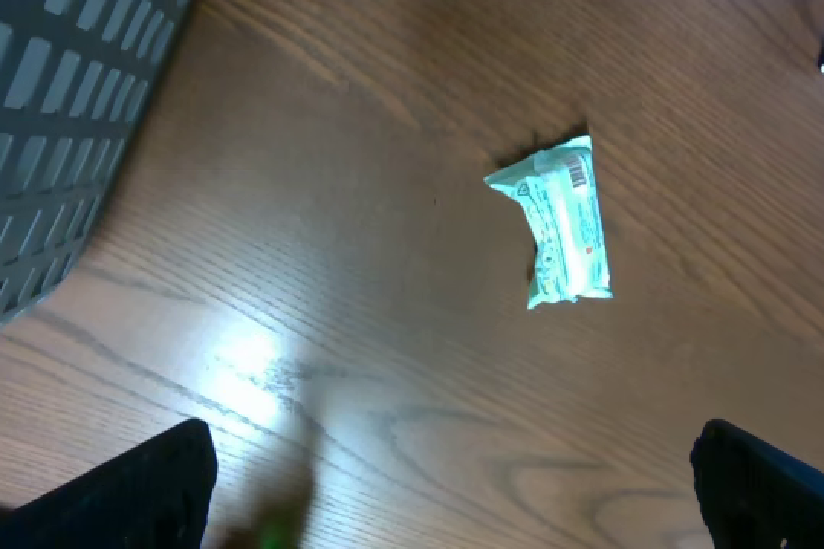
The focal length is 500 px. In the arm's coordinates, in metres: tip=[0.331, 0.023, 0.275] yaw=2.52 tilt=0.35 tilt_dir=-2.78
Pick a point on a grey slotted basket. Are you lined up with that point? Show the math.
Grey slotted basket: at (60, 57)
Where the gripper would land: (372, 255)
Error right in the picture: about -0.126 m
Error up in the picture: about 0.099 m
Picture right, in the arm's axes = (cos(yaw), sin(yaw)) = (cos(2.52), sin(2.52)) = (-0.813, 0.582)
Picture up, in the arm's axes = (-sin(yaw), cos(yaw)) = (-0.582, -0.813)
Move = error right * picture right + error up * picture up = -0.126 * (-0.813, 0.582) + 0.099 * (-0.582, -0.813) = (0.045, -0.154) m
Goal = tip + move = (0.331, 0.023) + (0.045, -0.154) = (0.376, -0.131) m
Distance to move = sqrt(0.045^2 + (-0.154)^2) = 0.160 m
Lined up (within 0.02 m)? 0.160 >= 0.02, so no
